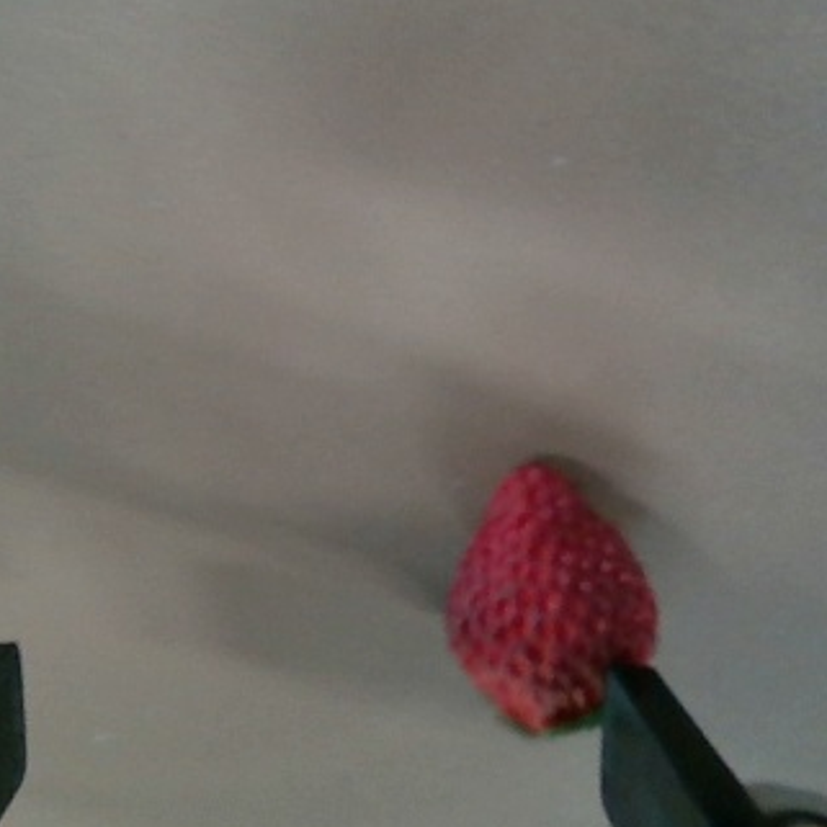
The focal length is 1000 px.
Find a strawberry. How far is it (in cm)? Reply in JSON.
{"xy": [552, 606], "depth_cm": 14.1}
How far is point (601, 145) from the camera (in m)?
0.13
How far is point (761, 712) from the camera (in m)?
0.17
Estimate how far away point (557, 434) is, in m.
0.16
